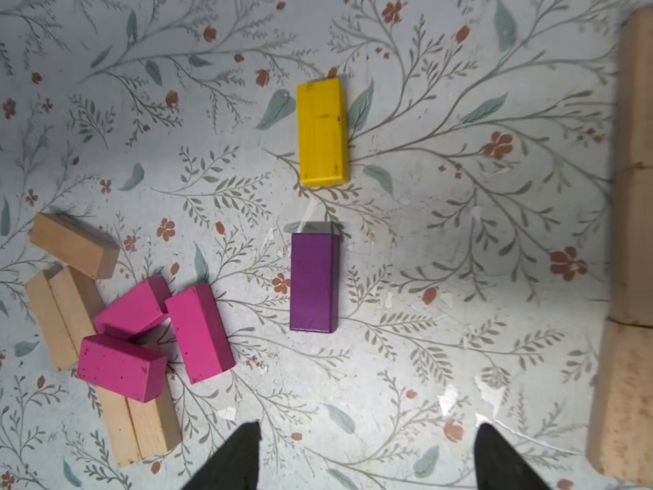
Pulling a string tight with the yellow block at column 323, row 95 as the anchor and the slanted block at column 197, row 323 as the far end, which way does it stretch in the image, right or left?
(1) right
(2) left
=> (2)
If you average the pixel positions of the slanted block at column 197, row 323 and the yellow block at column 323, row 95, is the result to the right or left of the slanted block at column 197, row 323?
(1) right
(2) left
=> (1)
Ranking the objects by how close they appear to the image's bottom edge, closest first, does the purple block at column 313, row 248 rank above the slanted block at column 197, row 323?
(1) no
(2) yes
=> (1)
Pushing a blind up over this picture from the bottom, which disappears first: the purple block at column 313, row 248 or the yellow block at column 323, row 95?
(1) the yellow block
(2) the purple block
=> (2)
